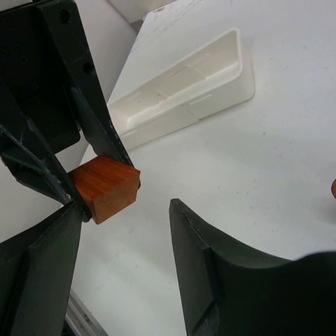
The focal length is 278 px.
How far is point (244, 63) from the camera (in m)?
0.364
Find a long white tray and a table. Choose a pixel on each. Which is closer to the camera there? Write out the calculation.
Long white tray: at (218, 70), depth ≈ 44.8 cm
Table: at (274, 154), depth ≈ 34.4 cm
Compare the depths: 34.4 < 44.8
Closer to the camera: table
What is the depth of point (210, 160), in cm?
41.4
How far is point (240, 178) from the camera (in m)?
0.366
